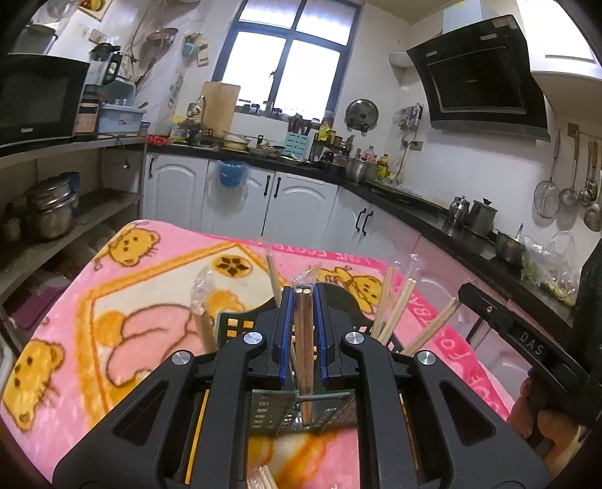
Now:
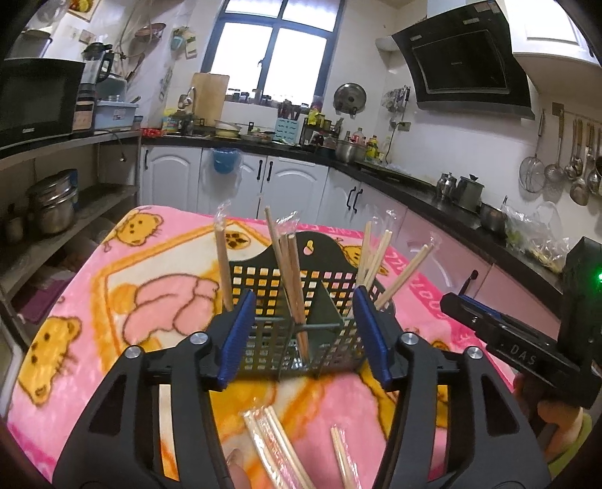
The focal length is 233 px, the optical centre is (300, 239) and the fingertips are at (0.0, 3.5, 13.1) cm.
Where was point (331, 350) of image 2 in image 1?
[337, 412]
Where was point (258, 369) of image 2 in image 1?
[254, 426]
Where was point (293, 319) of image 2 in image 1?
[297, 392]
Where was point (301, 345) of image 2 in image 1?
[304, 410]
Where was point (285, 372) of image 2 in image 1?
[284, 431]
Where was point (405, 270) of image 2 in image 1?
[431, 324]
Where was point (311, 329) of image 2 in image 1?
[316, 399]
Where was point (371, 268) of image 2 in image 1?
[390, 320]
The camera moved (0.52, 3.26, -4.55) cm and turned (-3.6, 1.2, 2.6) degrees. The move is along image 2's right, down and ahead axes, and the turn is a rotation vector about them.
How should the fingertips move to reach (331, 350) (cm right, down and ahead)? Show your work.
Match in image 1: (337, 412)
Lens distortion: too large to triangulate
Depth by eye ≈ 23.4 cm
Right of the camera ≈ 3.4 cm
Down from the camera ≈ 12.2 cm
From the fingertips = (right, down, depth) - fingertips = (3.4, 12.2, 23.4) - (0.0, 3.5, 13.1) = (3.4, 8.7, 10.3) cm
Would closing now pinch that exact spot? no
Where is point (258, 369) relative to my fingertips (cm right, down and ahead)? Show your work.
Match in image 1: (254, 426)
Lens distortion: too large to triangulate
Depth by eye ≈ 22.5 cm
Right of the camera ≈ -4.6 cm
Down from the camera ≈ 14.3 cm
From the fingertips = (right, down, depth) - fingertips = (-4.6, 14.3, 22.5) - (0.0, 3.5, 13.1) = (-4.6, 10.8, 9.4) cm
Would closing now pinch that exact spot? no
